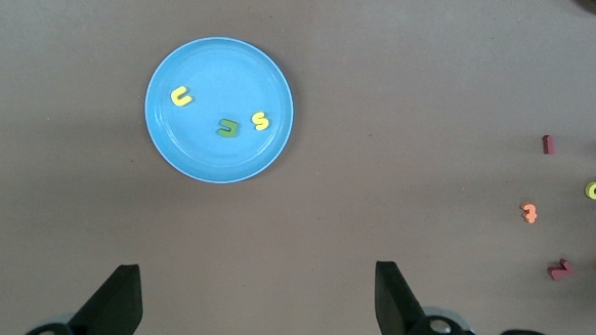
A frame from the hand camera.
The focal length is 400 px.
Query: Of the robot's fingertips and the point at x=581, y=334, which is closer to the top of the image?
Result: The robot's fingertips are nearer the top of the image than the point at x=581, y=334.
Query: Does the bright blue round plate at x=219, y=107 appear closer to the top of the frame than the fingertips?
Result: Yes.
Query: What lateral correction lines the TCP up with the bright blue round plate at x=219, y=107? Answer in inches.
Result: For the bright blue round plate at x=219, y=107: 3.2 inches to the left.
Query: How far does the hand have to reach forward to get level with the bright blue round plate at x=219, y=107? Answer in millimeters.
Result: Close to 392 millimeters.
